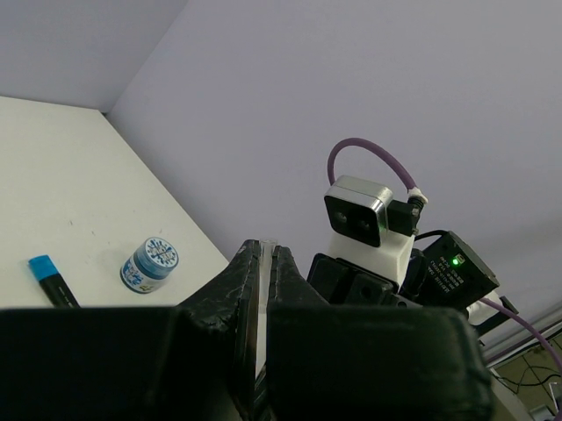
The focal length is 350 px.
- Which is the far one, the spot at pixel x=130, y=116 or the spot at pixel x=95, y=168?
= spot at pixel x=130, y=116
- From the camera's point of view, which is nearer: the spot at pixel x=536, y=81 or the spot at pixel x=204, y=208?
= spot at pixel x=536, y=81
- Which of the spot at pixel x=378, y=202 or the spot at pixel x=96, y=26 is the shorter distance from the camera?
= spot at pixel x=378, y=202
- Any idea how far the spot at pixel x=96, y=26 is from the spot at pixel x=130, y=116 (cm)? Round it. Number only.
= 24
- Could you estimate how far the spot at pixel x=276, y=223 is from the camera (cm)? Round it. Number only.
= 80
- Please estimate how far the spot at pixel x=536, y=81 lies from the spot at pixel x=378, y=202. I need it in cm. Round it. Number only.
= 59
